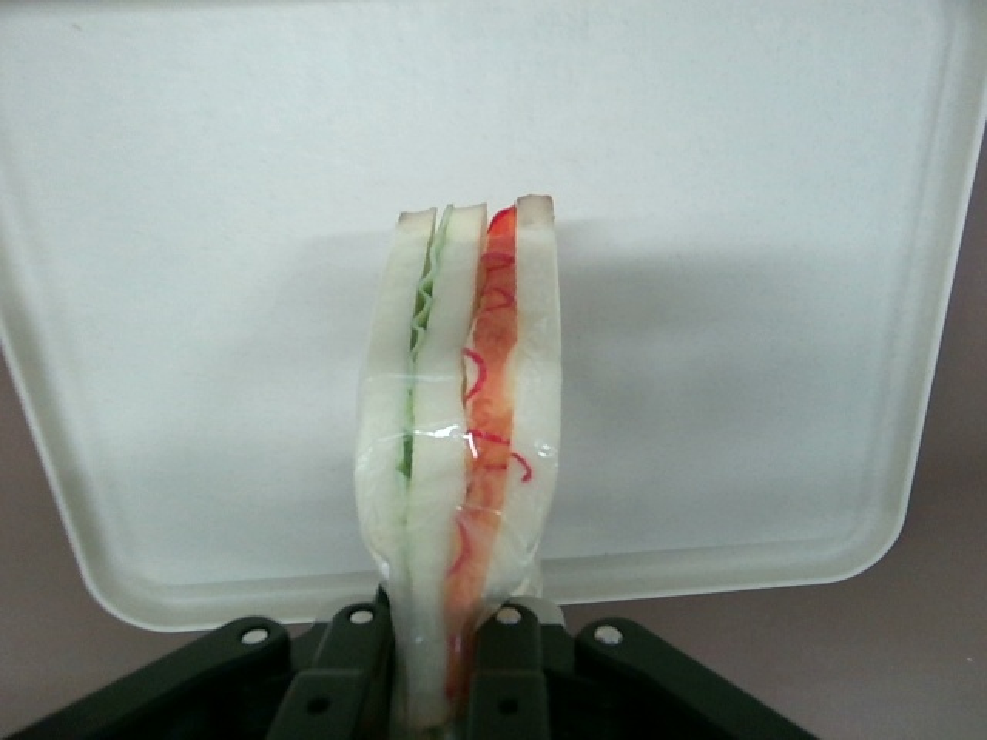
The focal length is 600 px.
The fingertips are 10.6 cm off the table.
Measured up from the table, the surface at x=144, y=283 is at 0.0 cm.
